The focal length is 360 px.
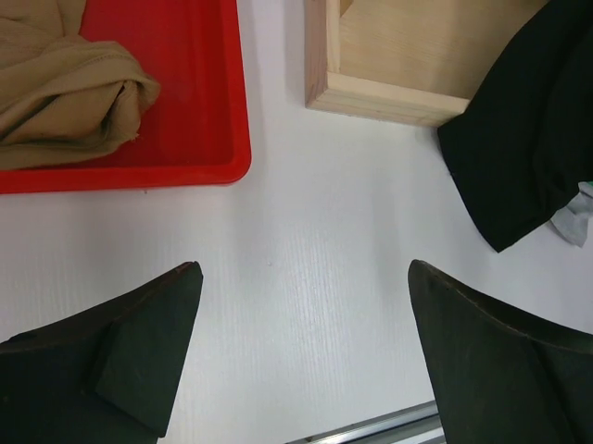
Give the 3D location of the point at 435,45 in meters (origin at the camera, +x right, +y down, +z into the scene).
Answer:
(0.163, -0.216, 0.437)

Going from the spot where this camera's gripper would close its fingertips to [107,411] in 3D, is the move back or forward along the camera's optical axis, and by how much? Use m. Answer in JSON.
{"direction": "back", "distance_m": 0.069}

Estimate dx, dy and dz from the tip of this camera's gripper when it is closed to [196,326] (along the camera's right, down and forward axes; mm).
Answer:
(-92, 72, 164)

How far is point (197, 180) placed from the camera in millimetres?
251

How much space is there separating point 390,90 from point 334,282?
0.197 m

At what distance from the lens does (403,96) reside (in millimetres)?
354

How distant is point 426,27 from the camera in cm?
43.4

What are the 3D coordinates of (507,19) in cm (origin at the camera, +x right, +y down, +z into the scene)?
(28.2, -27.8, 48.9)

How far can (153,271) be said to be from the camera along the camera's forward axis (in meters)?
0.305

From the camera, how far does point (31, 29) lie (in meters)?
0.267

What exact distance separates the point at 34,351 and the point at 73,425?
24 mm

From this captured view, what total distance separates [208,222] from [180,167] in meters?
0.087

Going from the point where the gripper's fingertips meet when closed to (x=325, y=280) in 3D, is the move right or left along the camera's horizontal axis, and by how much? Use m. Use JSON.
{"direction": "right", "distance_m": 0.023}

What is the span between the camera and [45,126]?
244mm

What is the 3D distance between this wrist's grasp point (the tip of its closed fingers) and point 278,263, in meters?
0.199

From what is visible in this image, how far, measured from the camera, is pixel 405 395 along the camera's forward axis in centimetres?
38.6

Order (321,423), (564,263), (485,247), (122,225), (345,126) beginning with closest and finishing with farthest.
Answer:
(122,225) → (321,423) → (345,126) → (485,247) → (564,263)

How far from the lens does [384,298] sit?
0.386 m

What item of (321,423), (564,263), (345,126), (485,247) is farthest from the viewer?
(564,263)

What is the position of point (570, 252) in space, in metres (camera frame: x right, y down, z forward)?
(0.377, 0.041, 0.502)

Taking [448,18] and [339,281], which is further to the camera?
[448,18]

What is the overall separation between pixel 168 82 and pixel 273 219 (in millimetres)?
155

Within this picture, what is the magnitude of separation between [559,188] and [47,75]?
0.506 meters

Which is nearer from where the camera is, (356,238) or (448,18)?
(356,238)

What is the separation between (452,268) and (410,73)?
23.4 cm

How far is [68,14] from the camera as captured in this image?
0.288m
